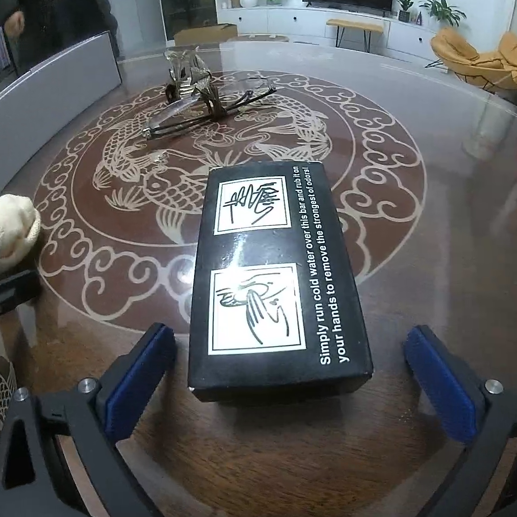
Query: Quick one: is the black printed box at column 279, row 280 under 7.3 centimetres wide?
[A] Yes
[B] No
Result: A
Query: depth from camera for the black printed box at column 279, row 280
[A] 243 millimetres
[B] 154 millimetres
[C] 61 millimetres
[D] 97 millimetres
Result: D
